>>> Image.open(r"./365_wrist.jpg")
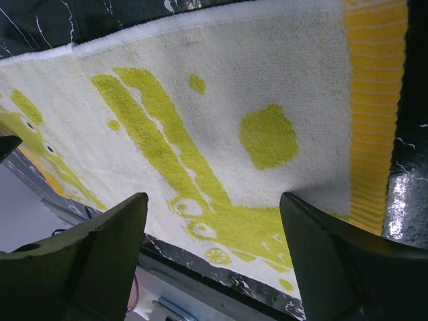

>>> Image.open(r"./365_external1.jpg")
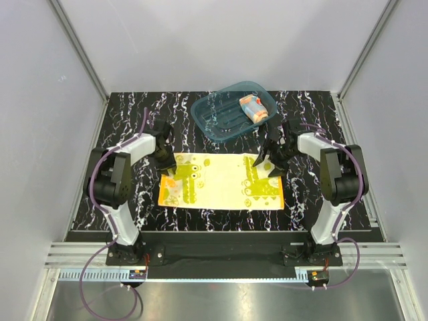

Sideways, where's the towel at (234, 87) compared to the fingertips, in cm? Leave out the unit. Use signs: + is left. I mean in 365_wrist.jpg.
-1.0
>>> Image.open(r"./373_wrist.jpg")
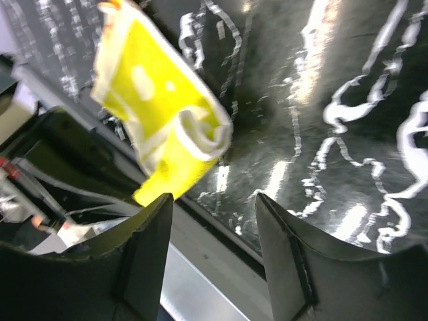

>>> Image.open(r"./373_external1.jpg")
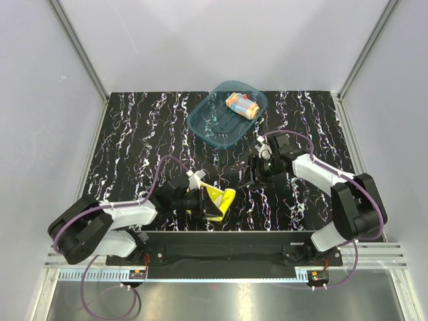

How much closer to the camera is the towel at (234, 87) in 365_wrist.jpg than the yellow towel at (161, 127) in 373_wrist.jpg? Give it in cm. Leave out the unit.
16.5
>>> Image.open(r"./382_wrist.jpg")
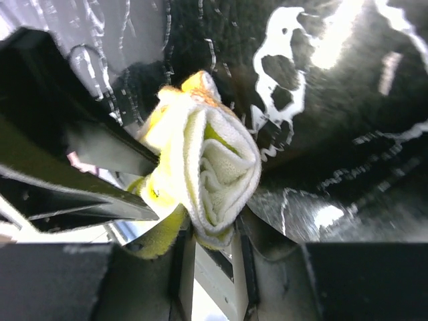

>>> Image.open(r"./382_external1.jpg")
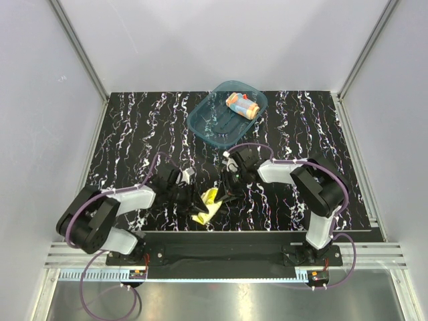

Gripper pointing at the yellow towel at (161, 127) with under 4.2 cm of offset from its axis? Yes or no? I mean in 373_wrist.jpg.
no
